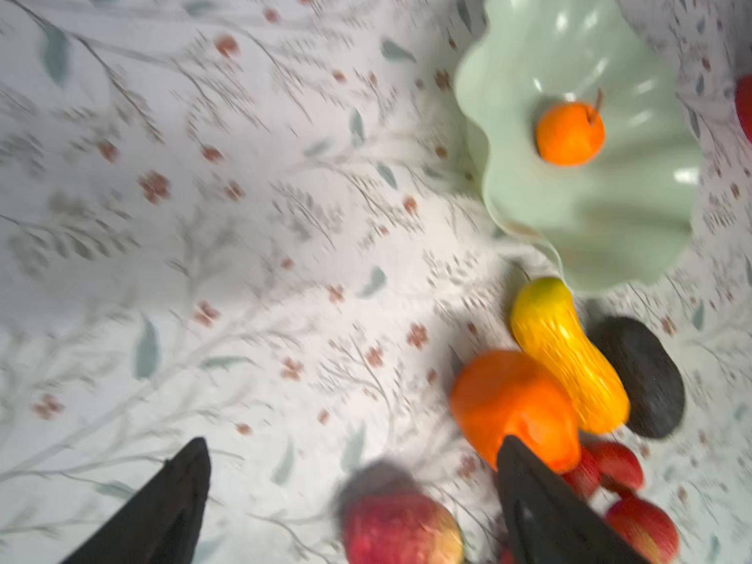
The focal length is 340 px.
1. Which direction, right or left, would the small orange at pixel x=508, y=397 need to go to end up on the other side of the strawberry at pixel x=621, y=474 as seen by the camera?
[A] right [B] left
[A]
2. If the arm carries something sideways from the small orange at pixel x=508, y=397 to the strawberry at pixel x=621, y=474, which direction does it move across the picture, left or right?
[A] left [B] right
[B]
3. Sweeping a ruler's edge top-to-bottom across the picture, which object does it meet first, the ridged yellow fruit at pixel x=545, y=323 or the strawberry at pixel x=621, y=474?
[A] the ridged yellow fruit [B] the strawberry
[A]
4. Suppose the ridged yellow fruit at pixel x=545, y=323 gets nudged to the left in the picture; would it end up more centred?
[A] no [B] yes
[B]
